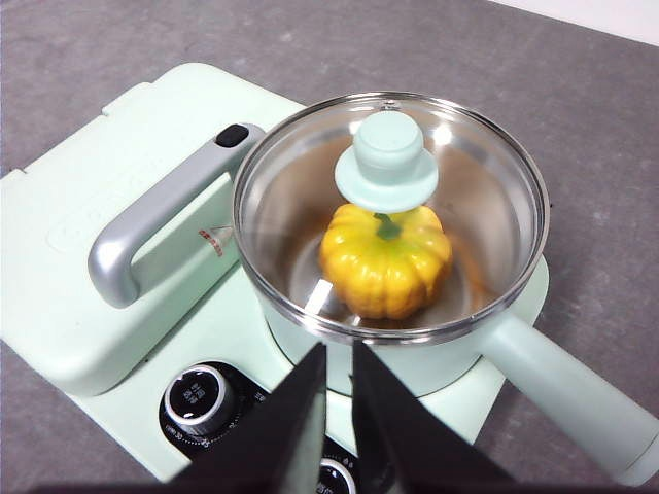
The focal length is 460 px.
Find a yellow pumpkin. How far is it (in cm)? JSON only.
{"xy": [385, 262], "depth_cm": 26.2}
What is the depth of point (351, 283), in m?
0.26
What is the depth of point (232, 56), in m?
0.57
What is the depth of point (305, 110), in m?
0.27
